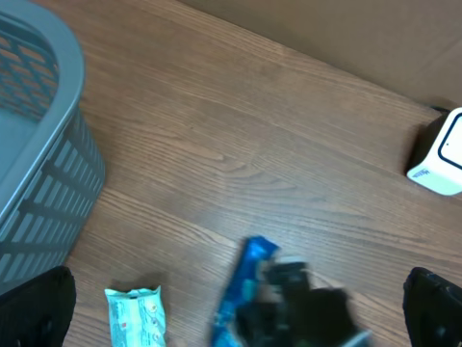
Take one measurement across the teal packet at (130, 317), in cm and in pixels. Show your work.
Actual size ≈ 7.4 cm
Edges: (109, 319), (164, 316)
Apparent size = √((164 - 109)² + (319 - 316)²) = 55 px
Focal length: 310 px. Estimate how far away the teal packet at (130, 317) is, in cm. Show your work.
Distance = focal length × actual size / apparent size = 310 × 7.4 / 55 = 41.7 cm
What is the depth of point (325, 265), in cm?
49.3
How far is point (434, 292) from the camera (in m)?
0.076
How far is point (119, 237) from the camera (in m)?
0.464
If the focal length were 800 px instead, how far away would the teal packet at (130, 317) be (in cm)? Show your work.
Distance = focal length × actual size / apparent size = 800 × 7.4 / 55 = 107.6 cm
